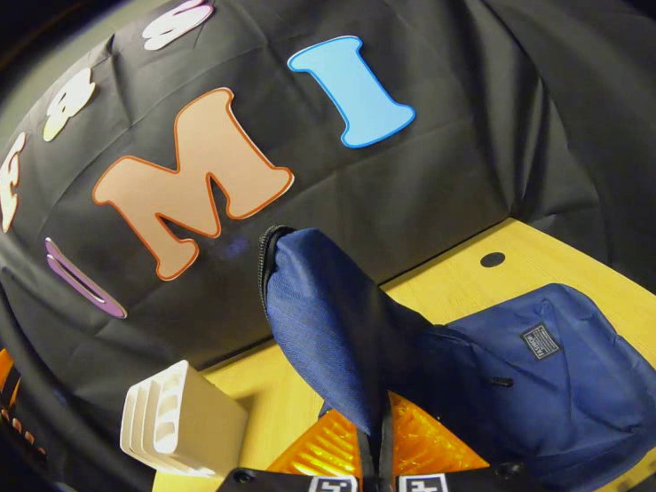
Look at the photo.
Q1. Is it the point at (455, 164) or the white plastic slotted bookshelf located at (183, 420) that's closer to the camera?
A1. white plastic slotted bookshelf located at (183, 420)

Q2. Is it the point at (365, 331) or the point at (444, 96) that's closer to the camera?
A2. point at (365, 331)

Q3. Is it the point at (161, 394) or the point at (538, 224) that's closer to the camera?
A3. point at (161, 394)

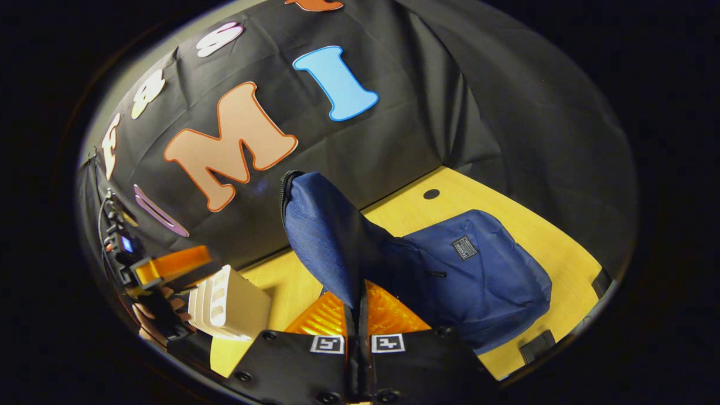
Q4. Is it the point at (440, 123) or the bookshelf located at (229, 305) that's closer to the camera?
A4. bookshelf located at (229, 305)

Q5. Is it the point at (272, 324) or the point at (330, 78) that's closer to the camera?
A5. point at (272, 324)

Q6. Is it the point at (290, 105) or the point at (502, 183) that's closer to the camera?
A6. point at (290, 105)

